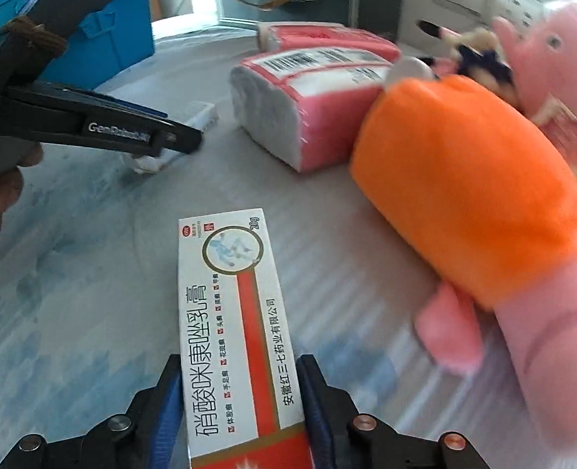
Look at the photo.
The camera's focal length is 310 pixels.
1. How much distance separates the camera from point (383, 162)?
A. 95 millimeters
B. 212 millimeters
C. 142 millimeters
C
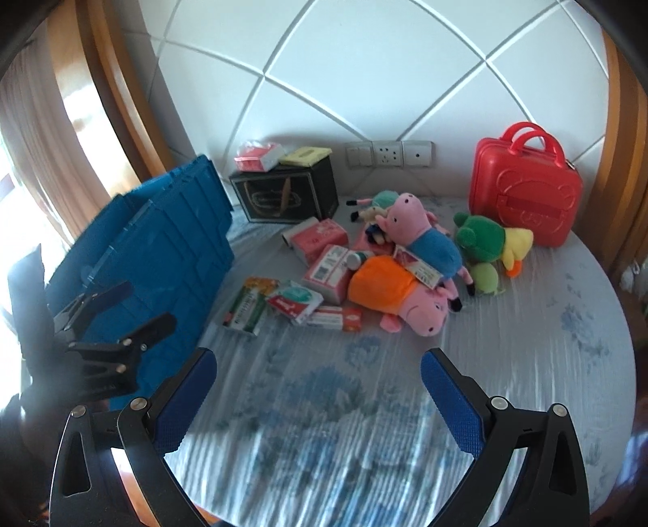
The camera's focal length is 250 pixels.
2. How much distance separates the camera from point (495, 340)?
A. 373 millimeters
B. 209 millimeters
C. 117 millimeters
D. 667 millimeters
A
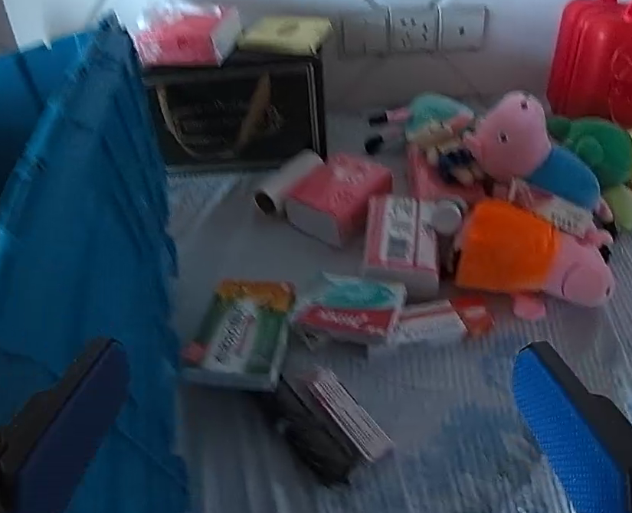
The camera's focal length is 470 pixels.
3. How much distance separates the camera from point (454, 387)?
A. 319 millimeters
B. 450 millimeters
B
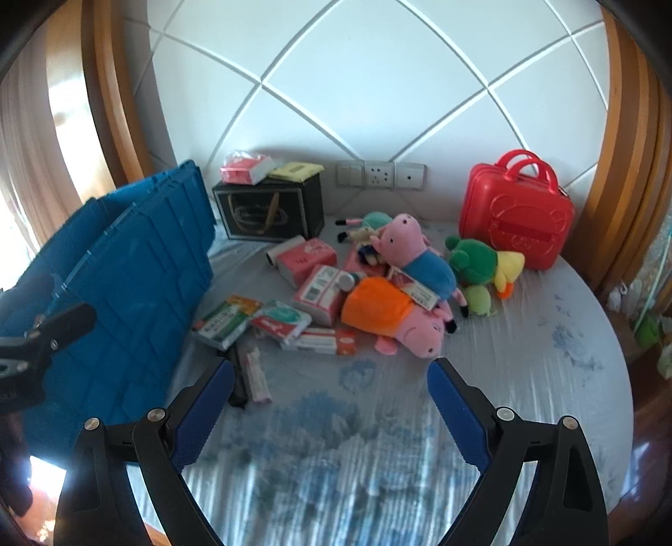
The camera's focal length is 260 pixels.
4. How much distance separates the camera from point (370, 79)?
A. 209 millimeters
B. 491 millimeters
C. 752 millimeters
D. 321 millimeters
B
